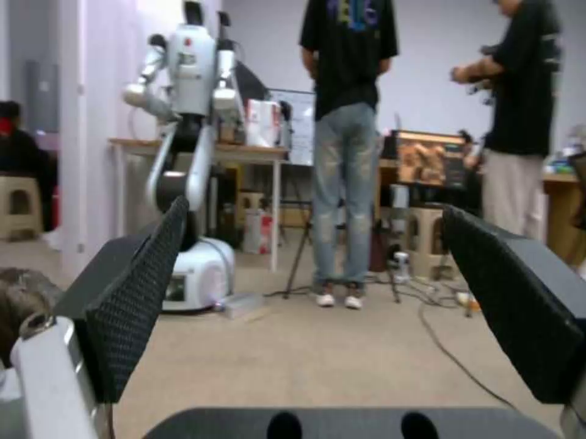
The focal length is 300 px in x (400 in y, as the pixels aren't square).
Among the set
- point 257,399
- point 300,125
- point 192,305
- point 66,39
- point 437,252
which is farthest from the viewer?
point 300,125

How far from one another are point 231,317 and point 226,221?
1.701 meters

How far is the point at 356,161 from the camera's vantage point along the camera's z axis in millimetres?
1476

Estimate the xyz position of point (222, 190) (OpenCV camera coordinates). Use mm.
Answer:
(-757, -234, 3118)

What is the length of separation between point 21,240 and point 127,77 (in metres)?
1.440

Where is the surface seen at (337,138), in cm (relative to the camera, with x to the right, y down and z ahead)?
(21.2, -30.5, 147.4)

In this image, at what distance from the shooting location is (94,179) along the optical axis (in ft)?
6.129

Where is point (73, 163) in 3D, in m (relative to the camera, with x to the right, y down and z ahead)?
(-1.241, -0.239, 1.654)

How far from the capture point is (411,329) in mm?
1353

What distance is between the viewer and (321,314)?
4.800ft

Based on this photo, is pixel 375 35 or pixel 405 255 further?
pixel 405 255

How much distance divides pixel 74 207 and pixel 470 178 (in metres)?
2.514

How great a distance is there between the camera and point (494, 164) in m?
1.480

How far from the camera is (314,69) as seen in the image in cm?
158.4

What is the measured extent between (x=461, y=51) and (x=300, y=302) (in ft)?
13.765

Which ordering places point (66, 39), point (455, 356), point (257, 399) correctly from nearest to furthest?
point (257, 399) < point (455, 356) < point (66, 39)

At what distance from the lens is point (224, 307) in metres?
1.389

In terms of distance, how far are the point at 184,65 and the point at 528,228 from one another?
75.44 inches

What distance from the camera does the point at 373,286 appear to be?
1.898 meters

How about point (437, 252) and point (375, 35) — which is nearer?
point (375, 35)

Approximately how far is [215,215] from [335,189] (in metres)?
1.691

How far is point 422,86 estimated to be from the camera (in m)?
4.311

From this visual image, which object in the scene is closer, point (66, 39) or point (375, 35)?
point (375, 35)
